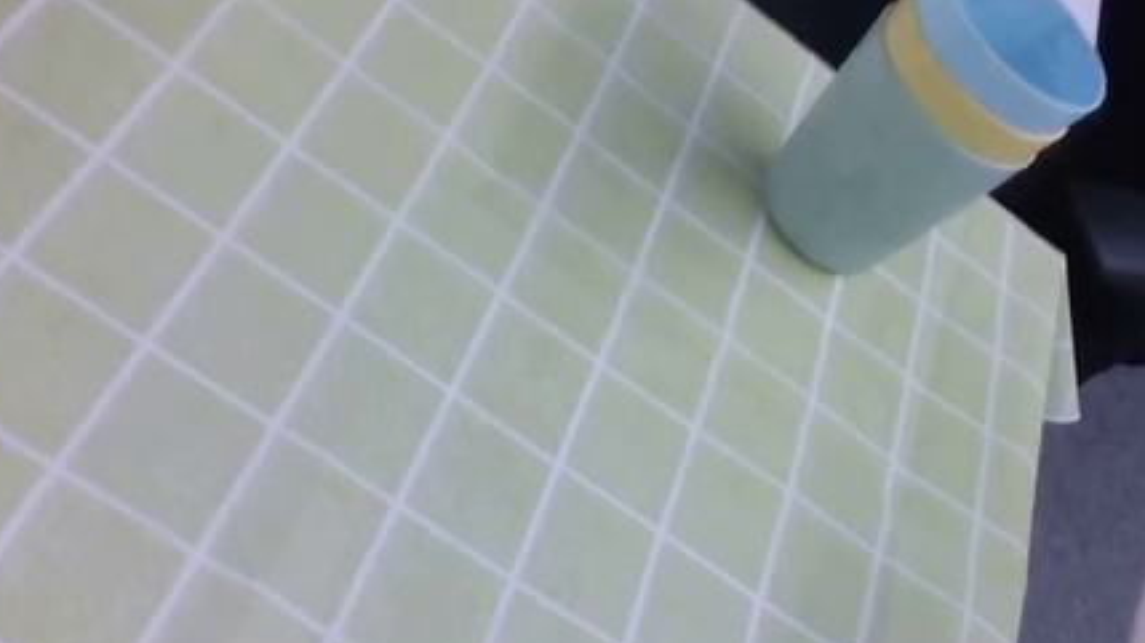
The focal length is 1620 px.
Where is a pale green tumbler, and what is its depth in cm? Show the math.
Pixel: (924, 116)
Opposite edges: (854, 49), (991, 192)
Apparent size = √((991 − 854)² + (192 − 49)²) = 198 px
True size ≈ 6.7 cm
Depth = focal length × true size ÷ apparent size = 1620 × 6.7 ÷ 198 = 54.8 cm
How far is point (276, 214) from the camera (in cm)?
44.9
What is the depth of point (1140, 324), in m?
1.25
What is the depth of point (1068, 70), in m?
0.55
